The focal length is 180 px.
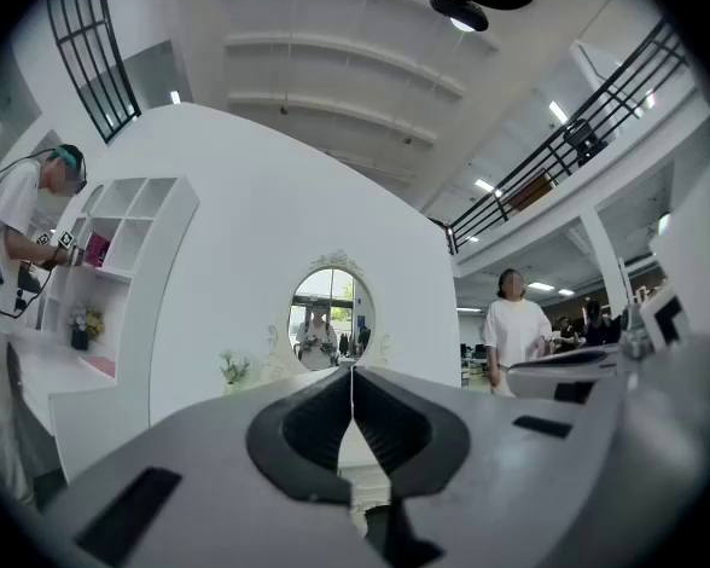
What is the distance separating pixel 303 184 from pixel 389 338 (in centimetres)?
117.1

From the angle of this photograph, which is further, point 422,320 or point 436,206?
point 436,206

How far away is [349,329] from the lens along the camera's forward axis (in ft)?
3.15

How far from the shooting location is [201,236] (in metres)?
0.86

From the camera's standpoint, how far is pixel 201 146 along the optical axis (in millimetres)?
1029

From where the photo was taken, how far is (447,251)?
4.571ft

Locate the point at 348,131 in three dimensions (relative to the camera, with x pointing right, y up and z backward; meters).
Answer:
(-0.131, 3.626, -3.508)

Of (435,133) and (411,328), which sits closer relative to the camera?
(411,328)

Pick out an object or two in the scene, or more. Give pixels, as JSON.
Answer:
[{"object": "mirror", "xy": [330, 319]}]

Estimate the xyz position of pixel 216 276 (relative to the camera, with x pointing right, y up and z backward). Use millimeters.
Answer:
(-733, 35, -822)

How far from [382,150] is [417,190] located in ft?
4.77

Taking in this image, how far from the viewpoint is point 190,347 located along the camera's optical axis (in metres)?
0.69

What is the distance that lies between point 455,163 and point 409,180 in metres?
1.53

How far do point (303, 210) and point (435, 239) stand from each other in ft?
3.38

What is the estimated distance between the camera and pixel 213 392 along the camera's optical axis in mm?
659

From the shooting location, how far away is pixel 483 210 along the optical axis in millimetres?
2893

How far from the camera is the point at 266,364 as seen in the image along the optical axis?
760 millimetres
